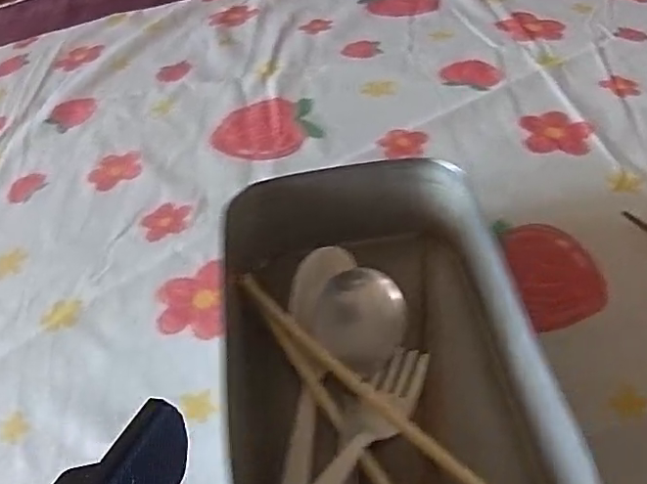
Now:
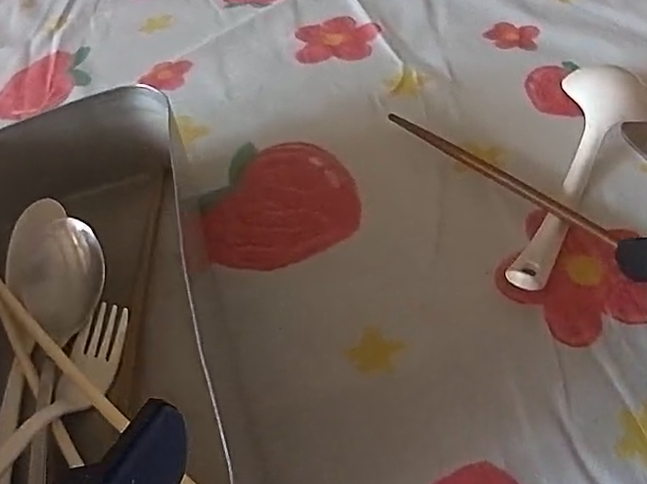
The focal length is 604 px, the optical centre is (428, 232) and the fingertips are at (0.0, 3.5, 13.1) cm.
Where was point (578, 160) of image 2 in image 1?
out of view
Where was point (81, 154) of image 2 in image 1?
[360, 209]
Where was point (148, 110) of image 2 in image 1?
[440, 183]
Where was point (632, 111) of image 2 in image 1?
out of view
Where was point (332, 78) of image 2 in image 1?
[560, 169]
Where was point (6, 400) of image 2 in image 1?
[299, 424]
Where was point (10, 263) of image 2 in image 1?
[297, 299]
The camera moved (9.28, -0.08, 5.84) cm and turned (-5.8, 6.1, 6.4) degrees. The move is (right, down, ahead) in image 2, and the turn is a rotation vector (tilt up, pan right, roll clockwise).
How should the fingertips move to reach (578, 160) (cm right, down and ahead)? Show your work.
In image 1: out of view, so can't triangulate
Depth ≈ 27.9 cm
Right of the camera ≈ 7.1 cm
Down from the camera ≈ -3.4 cm
From the fingertips = (right, down, depth) - fingertips = (7.1, -3.4, 27.9) - (0.0, 3.5, 13.1) = (7.1, -6.9, 14.8) cm
Is that point where the fingertips would close? no
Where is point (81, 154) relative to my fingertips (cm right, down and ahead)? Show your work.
In image 1: (360, 209)
Lens distortion: too large to triangulate
Depth ≈ 25.2 cm
Right of the camera ≈ -16.6 cm
Down from the camera ≈ -3.8 cm
From the fingertips = (right, down, depth) - fingertips = (-16.6, -3.8, 25.2) - (0.0, 3.5, 13.1) = (-16.6, -7.3, 12.1) cm
Is that point where the fingertips would close? no
